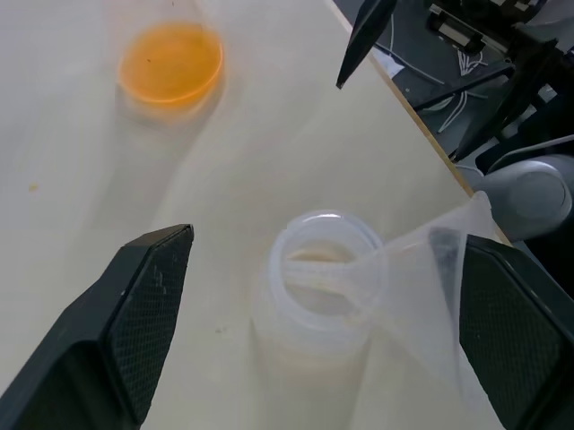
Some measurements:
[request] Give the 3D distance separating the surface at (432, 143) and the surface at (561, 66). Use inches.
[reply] 5.1 inches
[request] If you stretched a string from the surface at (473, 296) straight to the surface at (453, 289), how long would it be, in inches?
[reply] 0.3 inches
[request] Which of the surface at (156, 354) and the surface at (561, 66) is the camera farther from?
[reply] the surface at (561, 66)
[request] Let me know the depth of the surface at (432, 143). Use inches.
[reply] 12.4 inches
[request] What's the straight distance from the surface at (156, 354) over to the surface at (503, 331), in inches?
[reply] 2.9 inches
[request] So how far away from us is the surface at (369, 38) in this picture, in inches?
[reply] 7.7 inches
